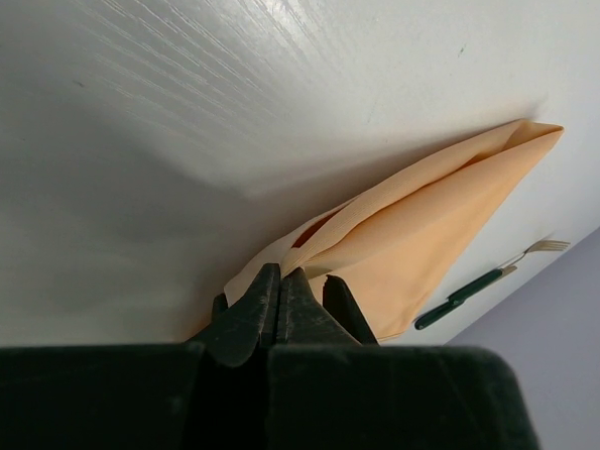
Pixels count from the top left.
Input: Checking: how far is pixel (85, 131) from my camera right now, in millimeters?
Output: around 99 mm
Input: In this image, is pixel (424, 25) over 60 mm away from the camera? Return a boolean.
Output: true
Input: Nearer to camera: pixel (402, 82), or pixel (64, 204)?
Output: pixel (64, 204)
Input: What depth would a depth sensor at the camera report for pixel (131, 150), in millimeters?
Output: around 110 mm
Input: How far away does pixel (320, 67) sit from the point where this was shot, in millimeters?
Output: around 122 mm
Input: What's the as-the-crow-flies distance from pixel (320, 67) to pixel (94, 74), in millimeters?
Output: around 64 mm
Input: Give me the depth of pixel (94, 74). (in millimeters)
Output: around 90 mm
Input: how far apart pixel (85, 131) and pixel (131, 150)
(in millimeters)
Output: around 13 mm
